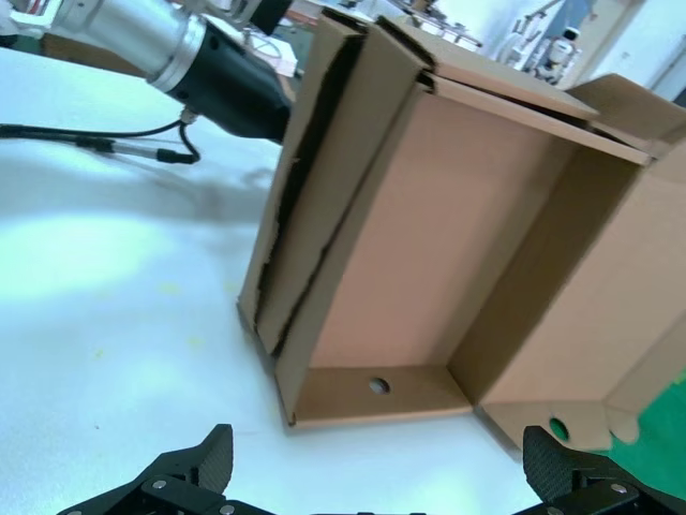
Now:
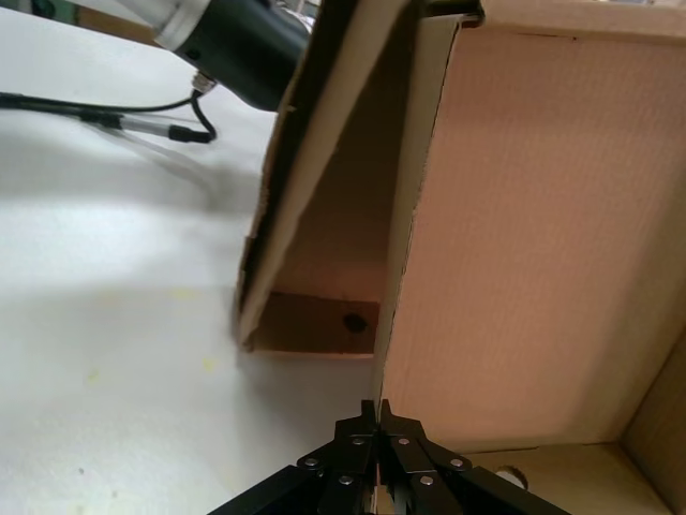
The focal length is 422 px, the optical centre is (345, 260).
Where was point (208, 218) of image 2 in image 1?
[196, 226]
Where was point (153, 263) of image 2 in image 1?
[150, 265]
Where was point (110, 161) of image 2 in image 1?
[106, 180]
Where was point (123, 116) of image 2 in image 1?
[115, 141]
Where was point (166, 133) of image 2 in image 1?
[154, 156]
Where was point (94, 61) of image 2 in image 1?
[85, 93]
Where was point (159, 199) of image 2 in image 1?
[151, 211]
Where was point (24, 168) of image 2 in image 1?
[30, 189]
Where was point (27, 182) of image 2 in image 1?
[34, 200]
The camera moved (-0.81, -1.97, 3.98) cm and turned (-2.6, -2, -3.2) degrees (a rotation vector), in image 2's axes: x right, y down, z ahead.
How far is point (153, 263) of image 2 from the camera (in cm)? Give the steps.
Match in image 1: (150, 265)
Lens distortion: small
Corrected for the turn = (150, 265) rotated by (2.6, 2, 3.2) degrees = (168, 236)
Parallax in y = 236 - 263 = -27 px
Pixels from centre = 236 - 260 = -24 px
Depth = (focal length * move down - pixels from centre * move ahead) / parallax = (422 * (-1.97) - (-24) * 3.98) / (-27) = (-831.34 - (-95.52)) / (-27) = -735.82 / (-27) = 27.3 cm
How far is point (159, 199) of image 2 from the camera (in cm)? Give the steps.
Match in image 1: (151, 211)
Lens distortion: small
Corrected for the turn = (151, 211) rotated by (2.6, 2, 3.2) degrees = (171, 182)
Parallax in y = 182 - 199 = -17 px
Pixels from centre = 182 - 260 = -78 px
Depth = (focal length * move down - pixels from centre * move ahead) / parallax = (422 * (-1.97) - (-78) * 3.98) / (-17) = (-831.34 - (-310.44)) / (-17) = -520.9 / (-17) = 30.6 cm
